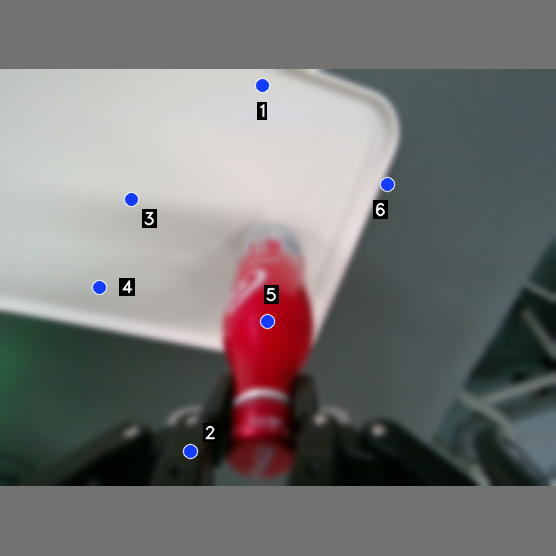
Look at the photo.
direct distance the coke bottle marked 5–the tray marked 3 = 7.5 inches
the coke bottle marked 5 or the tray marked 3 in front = the coke bottle
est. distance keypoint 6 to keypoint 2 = 10.2 inches
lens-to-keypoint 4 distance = 12.3 inches
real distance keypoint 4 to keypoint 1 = 8.9 inches
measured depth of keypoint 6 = 11.3 inches
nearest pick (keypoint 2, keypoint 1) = keypoint 2
